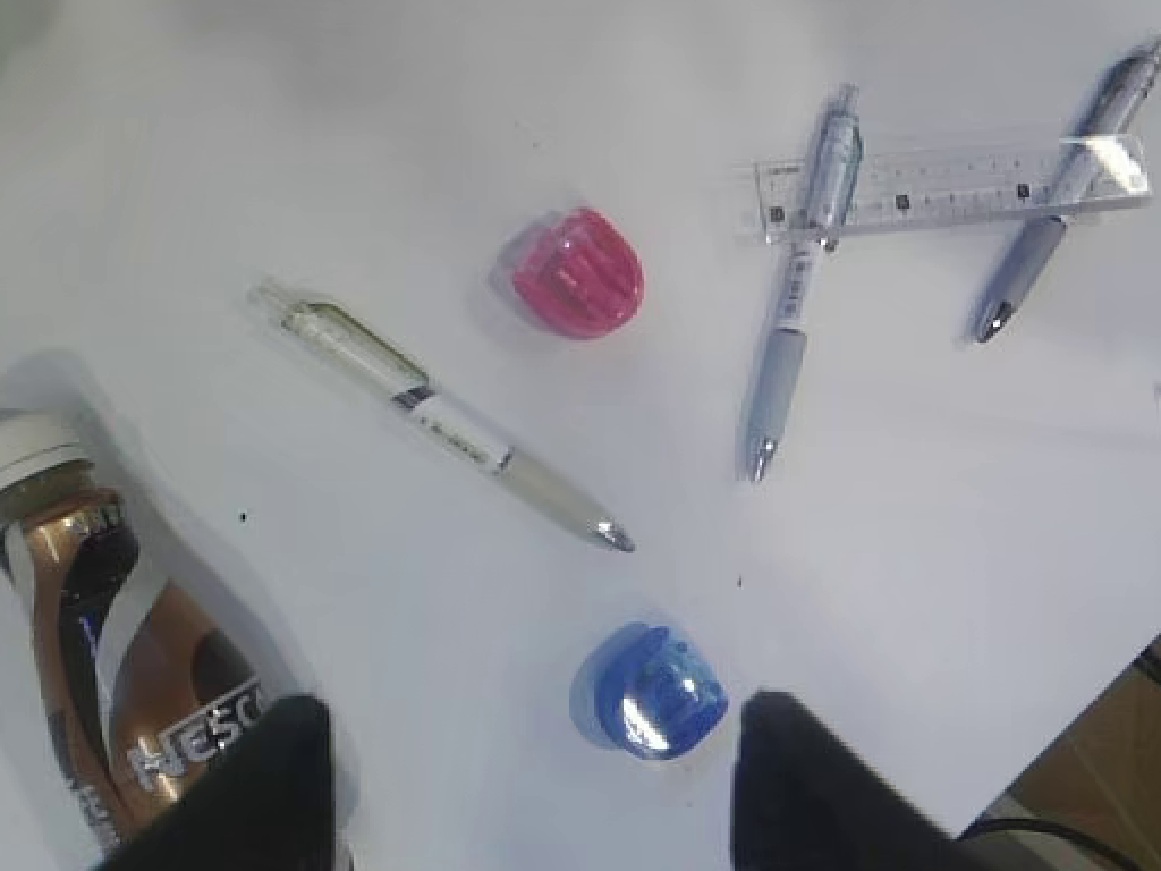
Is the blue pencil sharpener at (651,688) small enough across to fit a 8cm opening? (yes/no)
yes

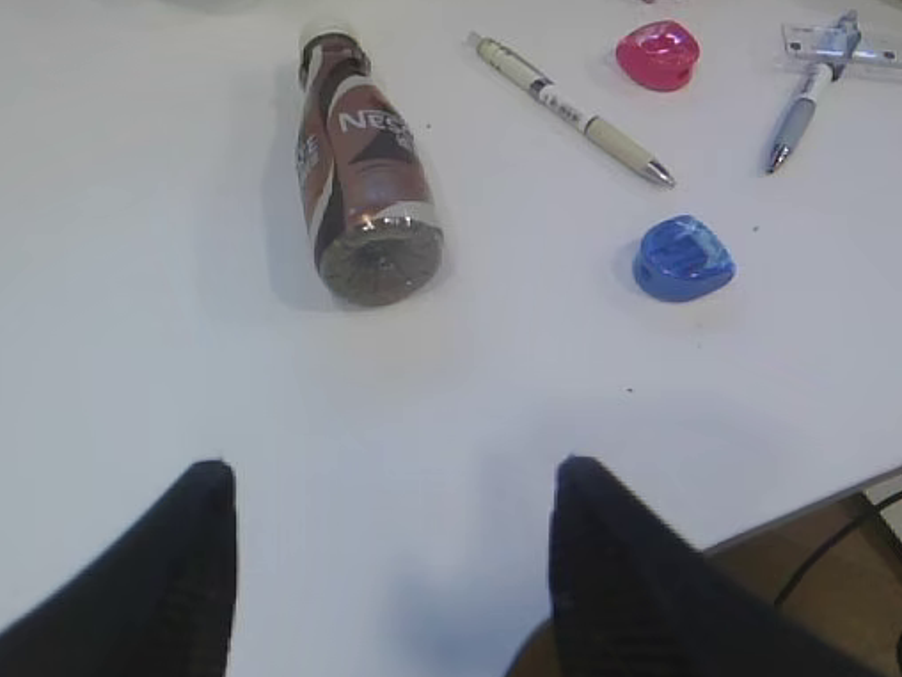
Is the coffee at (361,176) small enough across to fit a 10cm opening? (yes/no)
yes

